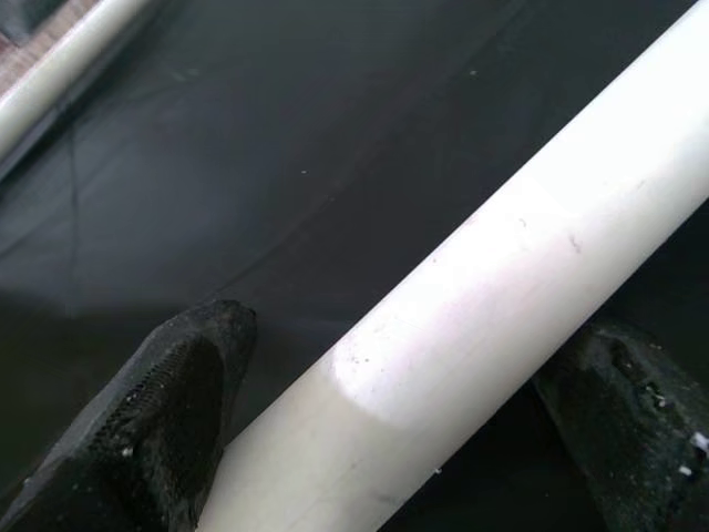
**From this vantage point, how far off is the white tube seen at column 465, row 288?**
3.1 inches.

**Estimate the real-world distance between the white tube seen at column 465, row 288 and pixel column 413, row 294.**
0.4 inches.

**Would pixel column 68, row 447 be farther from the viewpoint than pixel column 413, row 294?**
No.

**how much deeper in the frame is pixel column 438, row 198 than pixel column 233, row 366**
1.4 inches.

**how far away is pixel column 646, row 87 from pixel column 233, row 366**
3.8 inches.

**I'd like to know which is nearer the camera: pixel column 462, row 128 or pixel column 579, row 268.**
Pixel column 579, row 268.

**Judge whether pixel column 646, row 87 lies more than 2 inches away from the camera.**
Yes.

